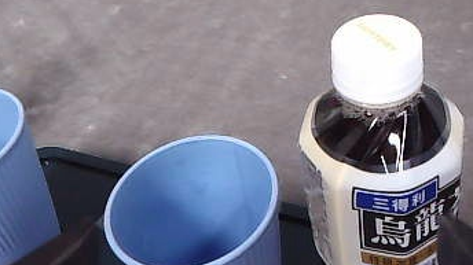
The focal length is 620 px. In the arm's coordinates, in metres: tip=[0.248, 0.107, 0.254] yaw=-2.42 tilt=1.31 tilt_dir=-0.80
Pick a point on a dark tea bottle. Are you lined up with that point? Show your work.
Dark tea bottle: at (382, 217)
Going straight down, the gripper lands: below the picture
Error right in the picture: about 0.027 m
Error up in the picture: about 0.068 m
Picture right, in the arm's axes = (cos(yaw), sin(yaw)) = (cos(-2.42), sin(-2.42)) = (-0.751, -0.661)
Picture up, in the arm's axes = (-sin(yaw), cos(yaw)) = (0.661, -0.751)
Move = error right * picture right + error up * picture up = 0.027 * (-0.751, -0.661) + 0.068 * (0.661, -0.751) = (0.025, -0.069) m
Target = tip + move = (0.248, 0.107) + (0.025, -0.069) = (0.273, 0.038) m
Distance to move = sqrt(0.025^2 + (-0.069)^2) = 0.073 m
Lined up (within 0.02 m)? 0.073 >= 0.02, so no
